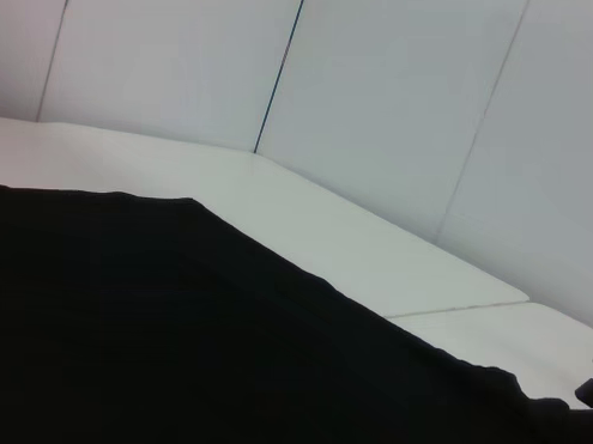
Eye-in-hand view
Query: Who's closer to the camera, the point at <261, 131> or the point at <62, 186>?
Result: The point at <62, 186>.
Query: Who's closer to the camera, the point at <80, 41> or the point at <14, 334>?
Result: The point at <14, 334>.
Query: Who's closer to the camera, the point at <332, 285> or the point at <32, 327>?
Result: The point at <32, 327>.
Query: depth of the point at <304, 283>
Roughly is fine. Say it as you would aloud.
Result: Six hundred eighty-eight millimetres.
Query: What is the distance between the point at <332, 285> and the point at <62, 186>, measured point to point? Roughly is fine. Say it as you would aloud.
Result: Two hundred eighty-seven millimetres.
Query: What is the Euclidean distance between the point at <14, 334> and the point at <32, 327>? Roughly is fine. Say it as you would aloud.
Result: Fifteen millimetres.
